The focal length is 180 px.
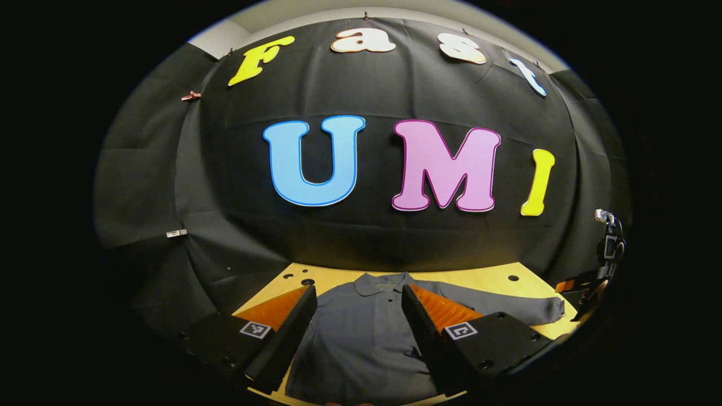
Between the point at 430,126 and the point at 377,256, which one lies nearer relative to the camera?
the point at 430,126

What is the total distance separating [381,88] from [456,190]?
431mm

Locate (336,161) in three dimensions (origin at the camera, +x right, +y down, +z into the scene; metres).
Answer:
(-0.072, -0.155, 0.514)

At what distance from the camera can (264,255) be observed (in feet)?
2.263

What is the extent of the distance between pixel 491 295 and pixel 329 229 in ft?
2.075

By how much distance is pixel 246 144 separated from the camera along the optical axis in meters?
0.521

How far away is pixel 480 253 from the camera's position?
1.854 feet

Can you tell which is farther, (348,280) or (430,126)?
(348,280)

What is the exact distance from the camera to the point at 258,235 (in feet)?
2.127

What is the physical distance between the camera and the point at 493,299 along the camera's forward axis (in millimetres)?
394

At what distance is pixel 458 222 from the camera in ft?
1.762

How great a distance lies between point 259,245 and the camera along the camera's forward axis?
675 millimetres

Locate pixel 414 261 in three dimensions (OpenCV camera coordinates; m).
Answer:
(0.204, 0.232, 0.630)

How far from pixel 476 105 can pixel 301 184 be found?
0.645 meters

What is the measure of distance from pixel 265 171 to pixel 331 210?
279mm

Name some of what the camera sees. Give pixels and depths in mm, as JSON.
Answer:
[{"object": "dark grey collared cloth shirt", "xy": [361, 339], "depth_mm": 318}]

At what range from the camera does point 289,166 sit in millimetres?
528
